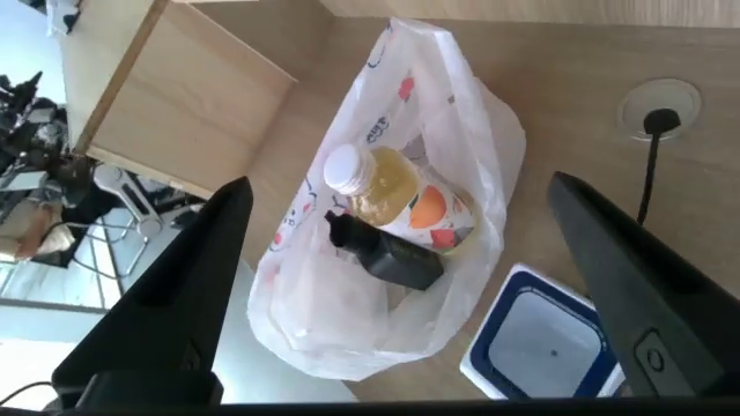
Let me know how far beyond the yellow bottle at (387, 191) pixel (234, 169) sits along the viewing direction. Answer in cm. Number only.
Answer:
44.3
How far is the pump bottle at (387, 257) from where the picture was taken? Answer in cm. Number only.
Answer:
33.5
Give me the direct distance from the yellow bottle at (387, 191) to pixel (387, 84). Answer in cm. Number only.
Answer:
11.4
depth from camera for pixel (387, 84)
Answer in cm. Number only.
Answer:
35.1
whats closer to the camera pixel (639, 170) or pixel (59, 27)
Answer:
pixel (639, 170)
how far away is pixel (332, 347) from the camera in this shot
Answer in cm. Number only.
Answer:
38.1
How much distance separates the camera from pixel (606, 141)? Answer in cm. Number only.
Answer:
34.9
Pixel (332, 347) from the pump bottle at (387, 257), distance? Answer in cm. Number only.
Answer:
12.0
